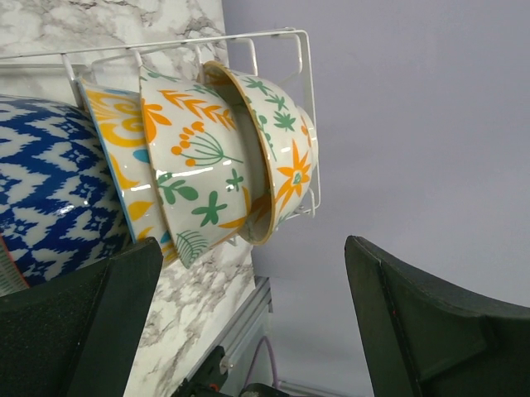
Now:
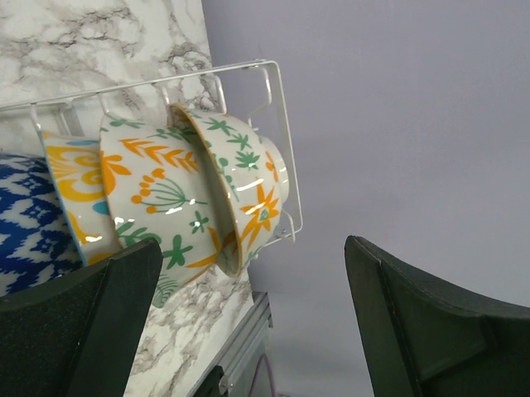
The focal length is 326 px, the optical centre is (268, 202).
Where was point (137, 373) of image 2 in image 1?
[143, 346]
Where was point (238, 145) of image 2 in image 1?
[276, 105]
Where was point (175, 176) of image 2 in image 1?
[214, 131]
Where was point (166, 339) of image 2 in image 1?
[171, 315]
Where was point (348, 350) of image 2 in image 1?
[346, 337]
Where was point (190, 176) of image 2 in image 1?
[227, 133]
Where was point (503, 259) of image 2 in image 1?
[508, 252]
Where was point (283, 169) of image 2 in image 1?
[314, 138]
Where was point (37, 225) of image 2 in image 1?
[76, 169]
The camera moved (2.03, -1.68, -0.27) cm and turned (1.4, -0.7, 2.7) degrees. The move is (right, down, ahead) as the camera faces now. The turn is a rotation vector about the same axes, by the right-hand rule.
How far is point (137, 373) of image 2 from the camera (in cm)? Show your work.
Same point in image 1: (143, 346)
Lens distortion: small
Without the rotation = (143, 346) rotated by (-1.4, 0.7, -2.7) degrees = (153, 361)
Disparity in x = 153 − 137 = 16 px
Pixels from centre = 153 − 268 = -115 px
Depth = (focal length × move right − pixels from centre × move ahead) / disparity = (326 × 2.03 − (-115) × (-0.27)) / 16 = (661.78 − 31.05) / 16 = 630.73 / 16 = 39.4 cm
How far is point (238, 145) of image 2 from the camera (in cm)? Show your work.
Same point in image 1: (276, 105)
Lens distortion: small
Without the rotation = (276, 105) rotated by (-1.4, 0.7, -2.7) degrees = (276, 113)
Disparity in x = 276 − 238 = 38 px
Pixels from centre = 276 − 268 = 8 px
Depth = (focal length × move right − pixels from centre × move ahead) / disparity = (326 × 2.03 − 8 × (-0.27)) / 38 = (661.78 − (-2.16)) / 38 = 663.94 / 38 = 17.5 cm
